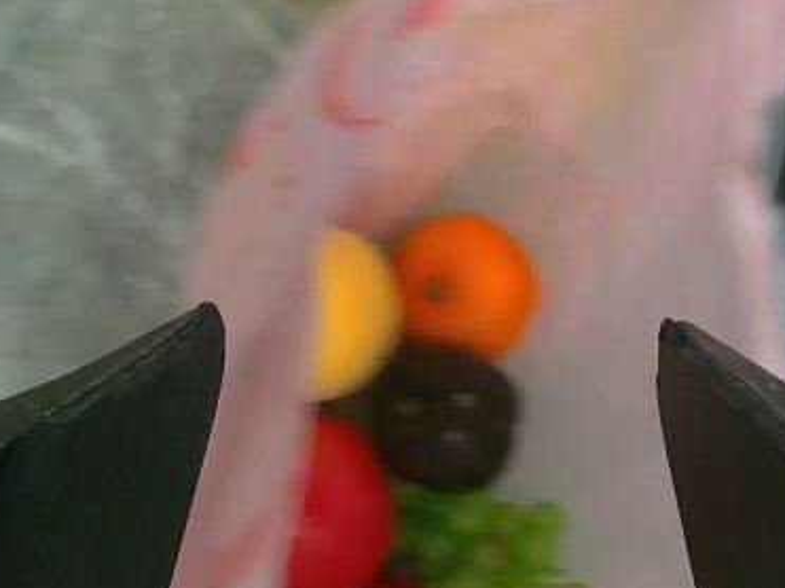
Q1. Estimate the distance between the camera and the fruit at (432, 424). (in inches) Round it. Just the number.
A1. 13

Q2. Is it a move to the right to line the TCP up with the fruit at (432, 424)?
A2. Nope

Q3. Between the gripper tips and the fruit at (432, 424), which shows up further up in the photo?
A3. The gripper tips

